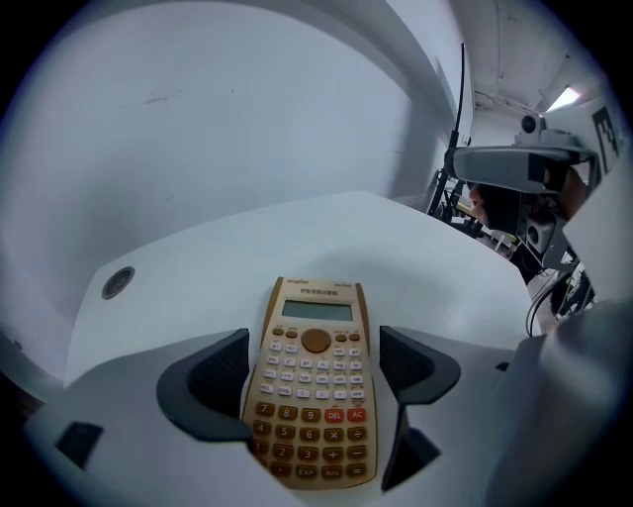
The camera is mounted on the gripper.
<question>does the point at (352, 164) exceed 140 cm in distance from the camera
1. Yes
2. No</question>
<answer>2</answer>
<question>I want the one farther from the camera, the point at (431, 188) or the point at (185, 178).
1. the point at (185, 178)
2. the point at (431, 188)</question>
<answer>2</answer>
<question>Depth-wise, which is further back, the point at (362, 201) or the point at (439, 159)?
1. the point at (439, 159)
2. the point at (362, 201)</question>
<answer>1</answer>
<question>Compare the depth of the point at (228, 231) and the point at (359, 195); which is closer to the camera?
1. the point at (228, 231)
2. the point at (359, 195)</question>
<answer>1</answer>
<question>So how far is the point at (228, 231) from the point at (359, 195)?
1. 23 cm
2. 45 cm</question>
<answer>2</answer>
